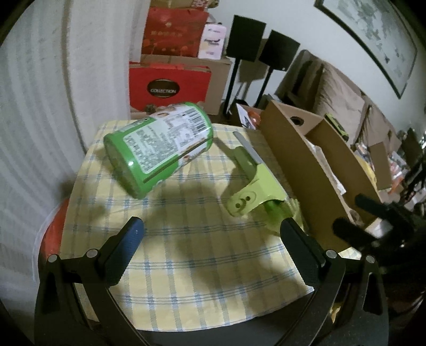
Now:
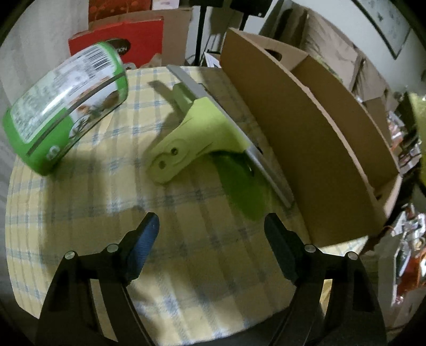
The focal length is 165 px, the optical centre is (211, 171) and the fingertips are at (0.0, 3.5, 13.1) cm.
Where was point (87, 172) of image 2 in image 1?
[180, 202]
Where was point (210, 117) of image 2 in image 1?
[268, 179]
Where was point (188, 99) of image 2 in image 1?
[249, 162]
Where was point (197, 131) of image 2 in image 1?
[262, 187]
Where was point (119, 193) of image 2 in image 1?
[209, 219]
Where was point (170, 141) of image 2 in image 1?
[245, 192]
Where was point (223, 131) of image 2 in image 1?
[274, 188]
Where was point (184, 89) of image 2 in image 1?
[245, 152]
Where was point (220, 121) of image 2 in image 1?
[273, 182]
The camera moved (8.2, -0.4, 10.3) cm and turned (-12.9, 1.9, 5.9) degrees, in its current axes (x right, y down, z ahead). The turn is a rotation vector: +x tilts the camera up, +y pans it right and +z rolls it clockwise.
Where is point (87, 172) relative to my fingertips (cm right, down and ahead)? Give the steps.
In image 1: (180, 202)
Lens distortion: too large to triangulate
Depth ≈ 14.2 cm
Right of the camera ≈ -13.5 cm
Down from the camera ≈ 0.1 cm
Offset = (right, down, depth) − fingertips = (-13.5, 0.1, 14.2) − (0.0, 3.5, 13.1) = (-13.5, -3.4, 1.1) cm
Would the fingertips close on that exact spot? no
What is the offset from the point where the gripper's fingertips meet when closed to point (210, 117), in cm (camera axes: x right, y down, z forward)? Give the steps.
In image 1: (268, 179)
Lens distortion: too large to triangulate
Depth ≈ 15.8 cm
Right of the camera ≈ -0.1 cm
Down from the camera ≈ -5.4 cm
Offset = (right, down, depth) − fingertips = (-0.1, -5.4, 15.8) − (0.0, 3.5, 13.1) = (-0.1, -8.9, 2.7) cm
Would the fingertips close on that exact spot? no
